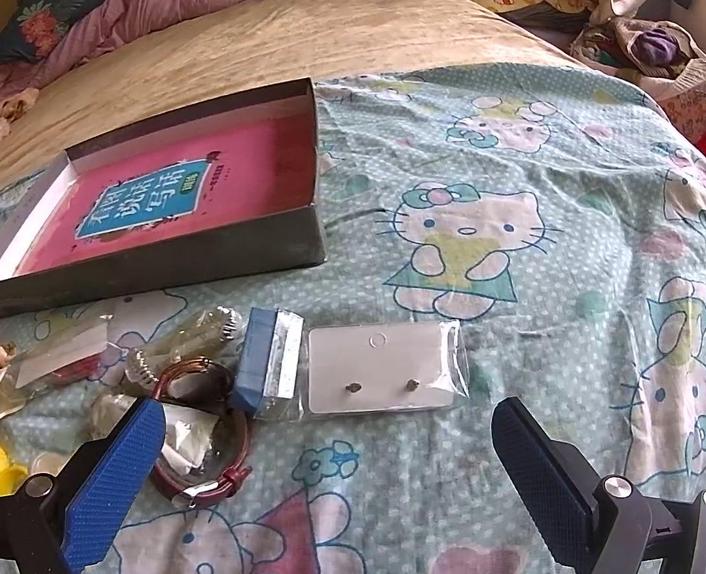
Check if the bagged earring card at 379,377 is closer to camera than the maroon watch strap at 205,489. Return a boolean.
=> false
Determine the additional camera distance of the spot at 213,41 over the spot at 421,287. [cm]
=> 51.5 cm
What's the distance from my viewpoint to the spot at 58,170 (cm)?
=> 35.0 cm
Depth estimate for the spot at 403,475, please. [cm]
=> 14.9 cm
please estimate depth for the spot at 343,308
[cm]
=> 20.6 cm
